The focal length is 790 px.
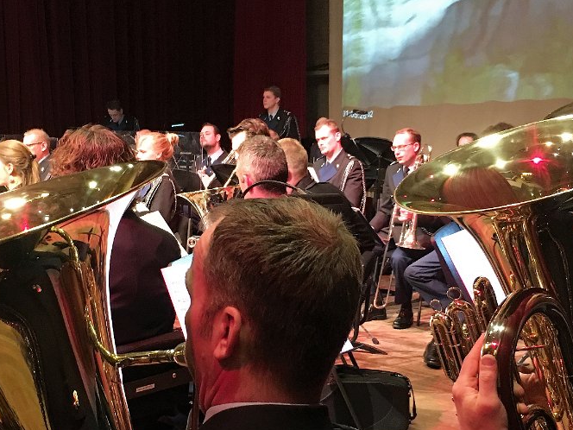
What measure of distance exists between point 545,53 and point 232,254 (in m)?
7.69

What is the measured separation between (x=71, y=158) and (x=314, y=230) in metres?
2.12

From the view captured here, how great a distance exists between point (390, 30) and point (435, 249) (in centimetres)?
508

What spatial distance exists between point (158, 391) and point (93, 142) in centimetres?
95

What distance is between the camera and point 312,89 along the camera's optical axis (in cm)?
1180

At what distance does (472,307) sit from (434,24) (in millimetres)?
7526

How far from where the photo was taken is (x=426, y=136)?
9287mm

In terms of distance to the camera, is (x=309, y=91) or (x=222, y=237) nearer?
(x=222, y=237)

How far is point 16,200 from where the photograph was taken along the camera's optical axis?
145 centimetres

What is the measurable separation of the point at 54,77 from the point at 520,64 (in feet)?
19.4

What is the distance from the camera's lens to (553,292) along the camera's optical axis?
159cm

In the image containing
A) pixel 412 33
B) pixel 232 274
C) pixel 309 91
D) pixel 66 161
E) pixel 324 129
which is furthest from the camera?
pixel 309 91

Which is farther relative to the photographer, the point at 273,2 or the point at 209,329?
the point at 273,2

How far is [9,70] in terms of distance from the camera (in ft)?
33.0

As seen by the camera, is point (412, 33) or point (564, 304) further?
point (412, 33)

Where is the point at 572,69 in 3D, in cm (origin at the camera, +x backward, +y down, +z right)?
(-781, -139, 275)

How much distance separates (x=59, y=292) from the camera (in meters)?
1.30

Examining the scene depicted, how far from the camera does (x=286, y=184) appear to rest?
324cm

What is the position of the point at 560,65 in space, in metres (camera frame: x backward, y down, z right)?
(-7.91, -1.45, 2.66)

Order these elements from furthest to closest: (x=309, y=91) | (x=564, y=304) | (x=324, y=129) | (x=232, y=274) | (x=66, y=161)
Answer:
(x=309, y=91) → (x=324, y=129) → (x=66, y=161) → (x=564, y=304) → (x=232, y=274)

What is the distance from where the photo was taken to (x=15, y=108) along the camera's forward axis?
10.1 meters

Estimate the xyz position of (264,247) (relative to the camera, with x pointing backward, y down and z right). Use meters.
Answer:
(-0.95, 0.04, -0.03)

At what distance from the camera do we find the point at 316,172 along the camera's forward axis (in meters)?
6.53
